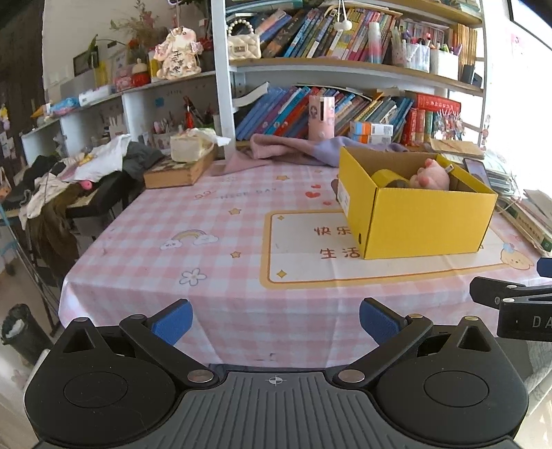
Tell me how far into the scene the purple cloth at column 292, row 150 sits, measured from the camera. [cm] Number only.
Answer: 73.0
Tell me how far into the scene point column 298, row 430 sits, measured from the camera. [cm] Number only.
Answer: 4.3
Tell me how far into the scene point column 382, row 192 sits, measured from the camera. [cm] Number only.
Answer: 31.3
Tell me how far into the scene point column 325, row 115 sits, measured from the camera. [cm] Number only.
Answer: 72.9
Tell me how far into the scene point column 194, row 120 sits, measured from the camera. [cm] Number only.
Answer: 91.0
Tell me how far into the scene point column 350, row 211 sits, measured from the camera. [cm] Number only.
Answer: 44.5
